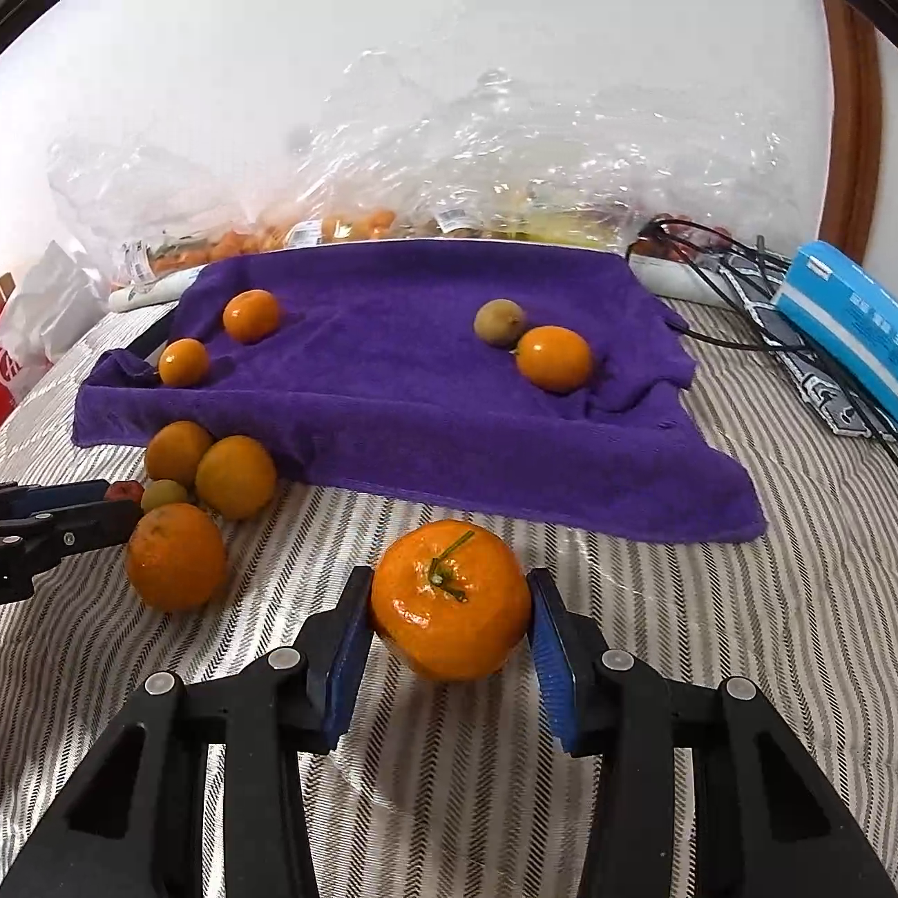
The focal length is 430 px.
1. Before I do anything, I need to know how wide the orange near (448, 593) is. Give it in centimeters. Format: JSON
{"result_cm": 4.1}
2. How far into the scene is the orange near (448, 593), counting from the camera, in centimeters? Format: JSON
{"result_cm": 9.9}
